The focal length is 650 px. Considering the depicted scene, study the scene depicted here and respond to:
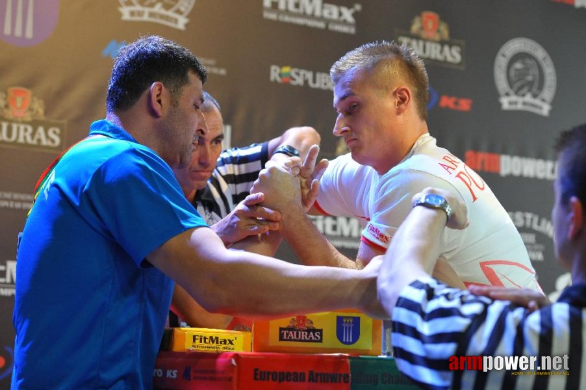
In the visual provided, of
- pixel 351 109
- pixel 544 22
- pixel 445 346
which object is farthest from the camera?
pixel 544 22

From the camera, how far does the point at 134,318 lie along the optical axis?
1.38m

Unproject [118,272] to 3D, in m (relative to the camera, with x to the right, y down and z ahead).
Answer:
(-0.37, 0.16, 1.37)

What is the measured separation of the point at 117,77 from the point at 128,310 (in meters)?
0.66

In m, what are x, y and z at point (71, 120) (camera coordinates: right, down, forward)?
(-1.09, -0.36, 3.20)

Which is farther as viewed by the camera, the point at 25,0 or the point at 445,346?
the point at 25,0

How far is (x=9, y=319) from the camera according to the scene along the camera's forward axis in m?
3.01

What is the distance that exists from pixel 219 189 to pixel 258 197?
1.15 m

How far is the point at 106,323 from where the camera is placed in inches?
52.4

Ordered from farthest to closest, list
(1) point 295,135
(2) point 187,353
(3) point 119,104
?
(1) point 295,135 > (3) point 119,104 > (2) point 187,353

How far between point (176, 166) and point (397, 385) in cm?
84

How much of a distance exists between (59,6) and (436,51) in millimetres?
2200

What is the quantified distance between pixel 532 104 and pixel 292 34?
68.7 inches

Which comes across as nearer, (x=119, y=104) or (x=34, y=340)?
(x=34, y=340)

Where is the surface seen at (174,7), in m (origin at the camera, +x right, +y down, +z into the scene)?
(-0.63, -0.99, 3.45)

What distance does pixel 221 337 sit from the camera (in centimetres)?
153

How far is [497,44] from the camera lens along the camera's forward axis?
426cm

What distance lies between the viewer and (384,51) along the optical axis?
2.26 meters

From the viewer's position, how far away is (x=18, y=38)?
3.13 metres

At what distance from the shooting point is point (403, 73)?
88.6 inches

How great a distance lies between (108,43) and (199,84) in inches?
68.5

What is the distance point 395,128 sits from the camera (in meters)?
2.18

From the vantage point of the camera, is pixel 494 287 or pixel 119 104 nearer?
pixel 494 287
